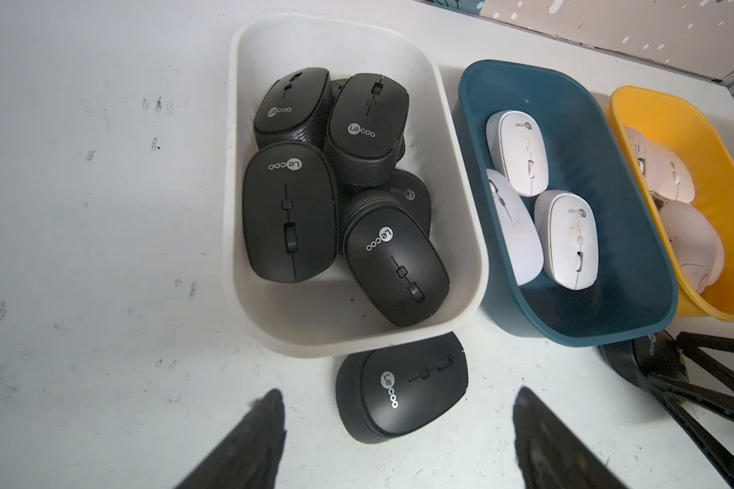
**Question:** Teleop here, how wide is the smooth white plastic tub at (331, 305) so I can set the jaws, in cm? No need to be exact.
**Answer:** 16 centimetres

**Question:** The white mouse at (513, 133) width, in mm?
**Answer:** 58 millimetres

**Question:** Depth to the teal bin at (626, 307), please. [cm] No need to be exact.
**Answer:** 26 centimetres

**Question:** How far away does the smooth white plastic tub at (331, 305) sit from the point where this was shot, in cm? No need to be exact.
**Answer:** 22 centimetres

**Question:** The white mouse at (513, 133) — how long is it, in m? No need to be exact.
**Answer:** 0.09 metres

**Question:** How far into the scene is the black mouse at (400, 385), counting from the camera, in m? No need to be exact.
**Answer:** 0.19 metres

